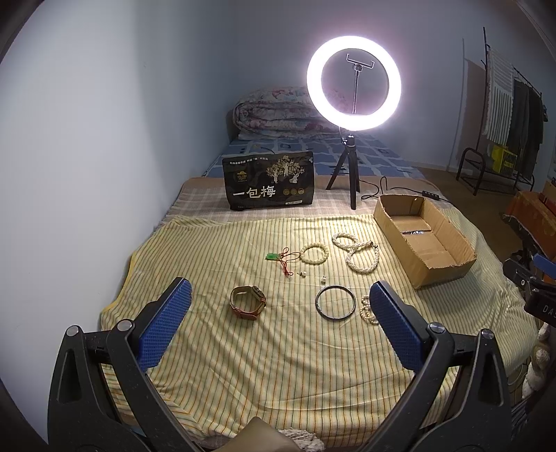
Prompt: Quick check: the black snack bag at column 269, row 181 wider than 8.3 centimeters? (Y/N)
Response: Y

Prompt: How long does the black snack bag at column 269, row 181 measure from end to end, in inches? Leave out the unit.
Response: 9.2

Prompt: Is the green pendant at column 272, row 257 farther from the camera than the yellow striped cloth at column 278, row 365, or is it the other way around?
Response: green pendant

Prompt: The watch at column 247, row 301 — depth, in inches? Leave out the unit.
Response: 13.5

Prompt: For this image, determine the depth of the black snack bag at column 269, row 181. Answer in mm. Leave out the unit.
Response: 552

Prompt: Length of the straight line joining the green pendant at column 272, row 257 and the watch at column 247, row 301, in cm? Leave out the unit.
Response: 11.4

